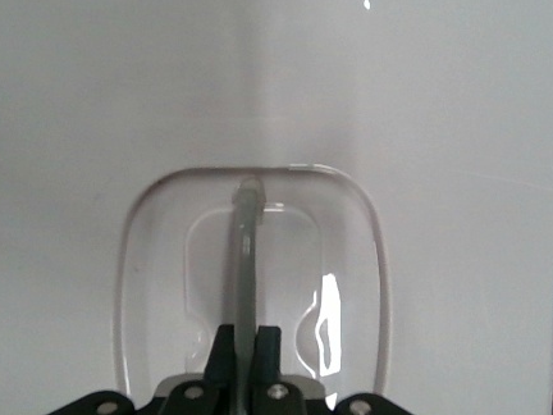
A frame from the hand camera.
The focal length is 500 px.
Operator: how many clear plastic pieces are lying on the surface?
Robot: there's one clear plastic piece.
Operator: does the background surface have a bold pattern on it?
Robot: no, it's plain and pale with just some soft shadows and faint marks.
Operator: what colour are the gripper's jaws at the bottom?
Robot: the gripper's jaws are black.
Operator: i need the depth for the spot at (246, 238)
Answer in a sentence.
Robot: The camera sees the spot at (246, 238) at a depth of 17.0 centimeters.
